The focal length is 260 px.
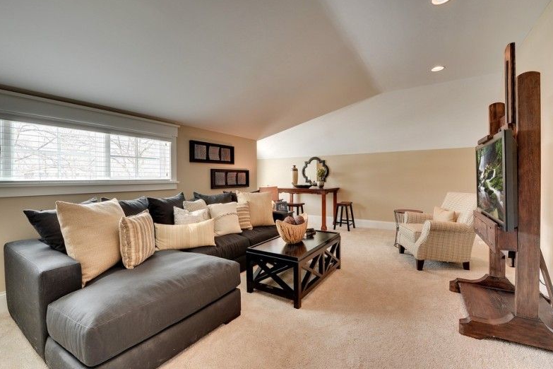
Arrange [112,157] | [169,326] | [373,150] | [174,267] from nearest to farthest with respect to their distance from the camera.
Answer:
[169,326] → [174,267] → [112,157] → [373,150]

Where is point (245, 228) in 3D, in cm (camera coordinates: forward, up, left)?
(322, -55, 39)

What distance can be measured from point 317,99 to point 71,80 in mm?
2832

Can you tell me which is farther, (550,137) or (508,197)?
(550,137)

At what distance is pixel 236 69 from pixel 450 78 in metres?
2.96

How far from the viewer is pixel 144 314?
1386mm

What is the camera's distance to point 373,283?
2617mm

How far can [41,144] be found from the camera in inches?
92.1

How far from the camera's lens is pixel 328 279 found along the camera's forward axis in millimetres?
2703

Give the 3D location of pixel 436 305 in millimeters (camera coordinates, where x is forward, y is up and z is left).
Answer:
(2165, -1020, -1345)

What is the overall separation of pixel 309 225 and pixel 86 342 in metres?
5.02

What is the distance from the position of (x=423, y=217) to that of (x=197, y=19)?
11.8 ft

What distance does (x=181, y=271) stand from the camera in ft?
5.69

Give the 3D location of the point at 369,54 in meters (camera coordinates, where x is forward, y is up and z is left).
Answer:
(2.86, 1.45, -1.03)

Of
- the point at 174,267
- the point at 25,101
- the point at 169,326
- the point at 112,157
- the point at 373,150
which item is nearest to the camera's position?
the point at 169,326

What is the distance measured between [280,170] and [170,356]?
17.3 feet

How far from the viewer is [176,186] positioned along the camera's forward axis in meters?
3.57

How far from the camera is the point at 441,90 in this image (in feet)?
12.6

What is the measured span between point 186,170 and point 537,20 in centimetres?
407

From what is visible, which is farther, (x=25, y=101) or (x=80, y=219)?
(x=25, y=101)

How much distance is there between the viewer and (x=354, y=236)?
4.59 metres

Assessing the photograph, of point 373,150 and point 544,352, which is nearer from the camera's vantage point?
point 544,352

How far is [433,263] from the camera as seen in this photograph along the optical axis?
3.22 metres
